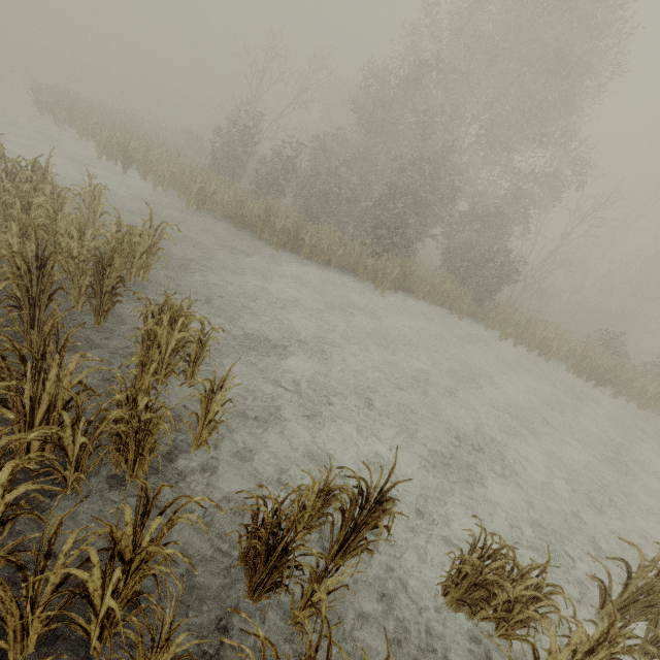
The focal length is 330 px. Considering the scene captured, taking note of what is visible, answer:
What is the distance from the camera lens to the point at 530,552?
19.0ft

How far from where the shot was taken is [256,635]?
6.82 feet

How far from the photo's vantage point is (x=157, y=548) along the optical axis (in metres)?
2.30

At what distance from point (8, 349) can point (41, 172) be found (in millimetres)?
7080

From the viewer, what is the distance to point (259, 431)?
18.6 feet

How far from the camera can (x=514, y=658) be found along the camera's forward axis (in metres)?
4.12

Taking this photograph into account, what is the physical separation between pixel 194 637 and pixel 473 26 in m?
27.6

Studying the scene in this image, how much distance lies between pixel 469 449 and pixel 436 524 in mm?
2885

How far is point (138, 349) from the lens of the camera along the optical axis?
4523 mm

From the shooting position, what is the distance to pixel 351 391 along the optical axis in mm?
7973

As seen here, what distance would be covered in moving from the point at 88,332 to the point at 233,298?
4.13m

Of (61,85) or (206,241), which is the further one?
(61,85)

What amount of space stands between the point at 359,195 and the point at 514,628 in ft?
72.7

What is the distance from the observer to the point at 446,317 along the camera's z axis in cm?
1823

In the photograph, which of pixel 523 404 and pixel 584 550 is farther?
pixel 523 404

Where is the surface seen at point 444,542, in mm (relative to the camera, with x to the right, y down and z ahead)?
(1821, 3373, 5227)

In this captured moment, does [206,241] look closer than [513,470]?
No

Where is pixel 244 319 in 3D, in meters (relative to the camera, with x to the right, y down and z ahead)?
(-2.30, -0.29, 8.92)

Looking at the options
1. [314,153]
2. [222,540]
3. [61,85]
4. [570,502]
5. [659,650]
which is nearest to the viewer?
[222,540]

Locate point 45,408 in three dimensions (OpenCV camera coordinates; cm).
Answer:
(-302, 84, 351)

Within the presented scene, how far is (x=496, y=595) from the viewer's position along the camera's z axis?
4.04 metres

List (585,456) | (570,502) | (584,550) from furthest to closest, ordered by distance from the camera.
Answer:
(585,456)
(570,502)
(584,550)
